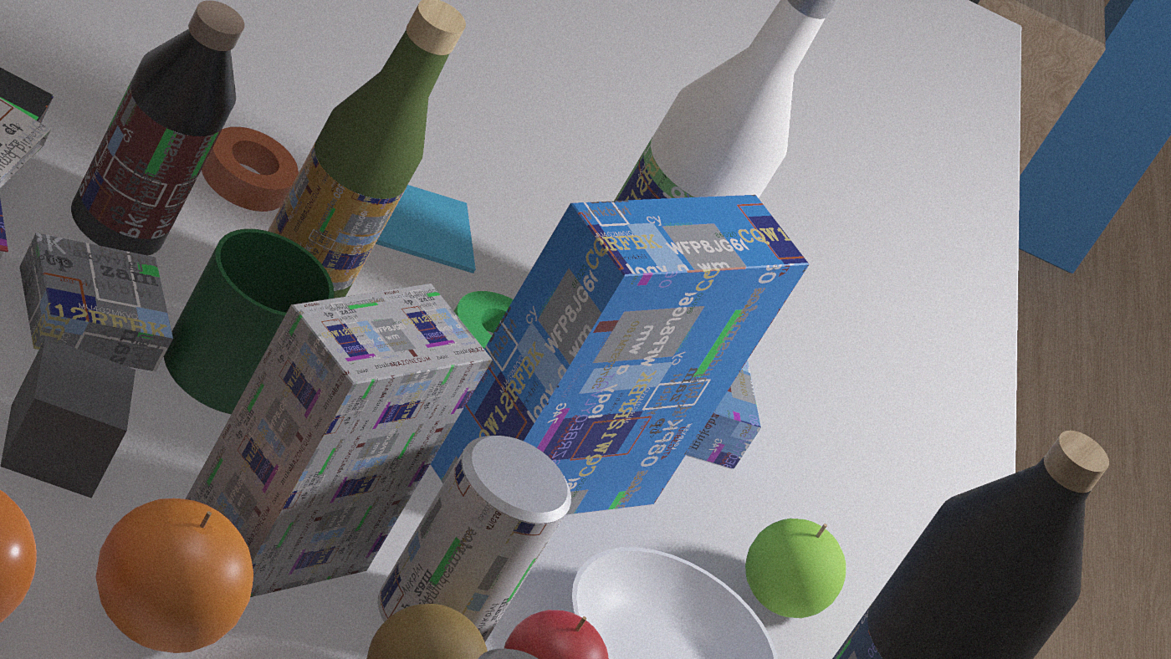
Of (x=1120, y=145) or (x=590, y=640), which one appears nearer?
(x=590, y=640)

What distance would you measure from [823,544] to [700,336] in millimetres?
162

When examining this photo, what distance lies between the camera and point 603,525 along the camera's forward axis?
87.27 inches

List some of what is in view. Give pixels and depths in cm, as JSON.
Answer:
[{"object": "mug", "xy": [240, 313], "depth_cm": 209.2}]

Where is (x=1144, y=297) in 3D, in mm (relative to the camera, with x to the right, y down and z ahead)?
(704, -41, 4627)

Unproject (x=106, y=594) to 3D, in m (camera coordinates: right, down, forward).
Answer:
(-0.251, 0.139, 1.928)

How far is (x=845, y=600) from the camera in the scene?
2.271 metres

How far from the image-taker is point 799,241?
2.557 metres

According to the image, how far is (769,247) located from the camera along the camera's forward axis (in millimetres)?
2134

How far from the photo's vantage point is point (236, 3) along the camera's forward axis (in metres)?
2.458

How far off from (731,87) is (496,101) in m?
0.328

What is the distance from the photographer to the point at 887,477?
7.843ft

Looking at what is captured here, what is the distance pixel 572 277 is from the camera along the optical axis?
207.8 centimetres

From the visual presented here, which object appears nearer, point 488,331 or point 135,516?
point 135,516

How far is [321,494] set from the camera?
198.7 cm

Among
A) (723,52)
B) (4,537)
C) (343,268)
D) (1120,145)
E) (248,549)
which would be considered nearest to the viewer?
(4,537)

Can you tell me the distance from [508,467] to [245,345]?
19.1cm

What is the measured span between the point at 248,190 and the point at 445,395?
0.344 meters
